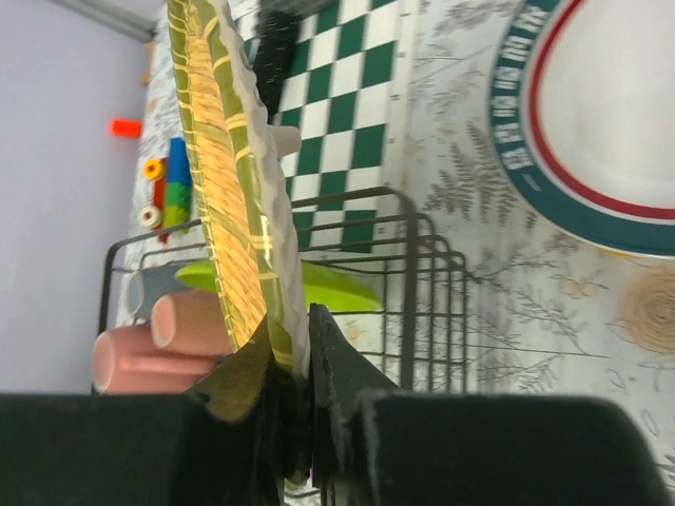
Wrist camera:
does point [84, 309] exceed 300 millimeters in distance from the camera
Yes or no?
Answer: yes
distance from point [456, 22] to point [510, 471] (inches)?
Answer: 15.1 inches
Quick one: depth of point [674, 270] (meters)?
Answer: 0.245 meters
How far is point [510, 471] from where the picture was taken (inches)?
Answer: 1.2 inches
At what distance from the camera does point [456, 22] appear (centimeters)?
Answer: 35.6 centimeters
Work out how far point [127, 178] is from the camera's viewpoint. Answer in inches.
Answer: 32.9 inches
